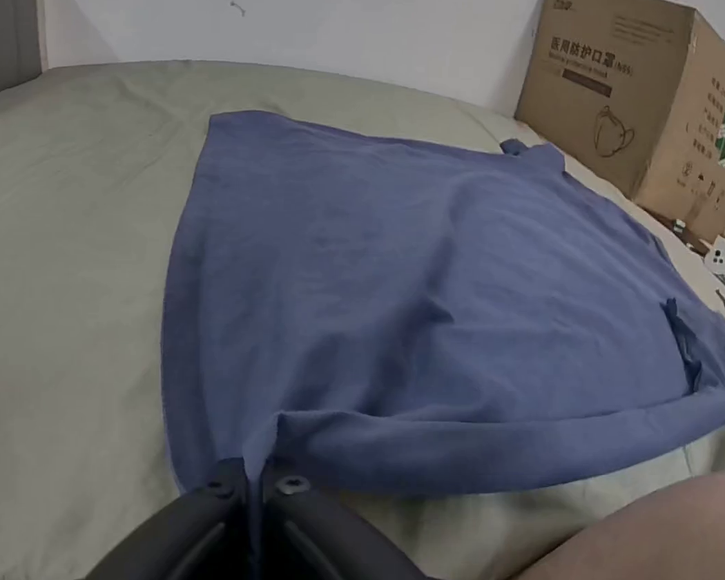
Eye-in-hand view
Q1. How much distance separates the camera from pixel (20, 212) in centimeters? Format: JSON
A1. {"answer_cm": 21.8}

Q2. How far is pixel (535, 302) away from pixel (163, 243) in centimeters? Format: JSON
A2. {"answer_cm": 25.1}

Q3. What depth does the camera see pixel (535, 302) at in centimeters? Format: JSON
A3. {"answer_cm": 25.7}

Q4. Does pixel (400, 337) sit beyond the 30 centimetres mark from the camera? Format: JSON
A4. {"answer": false}

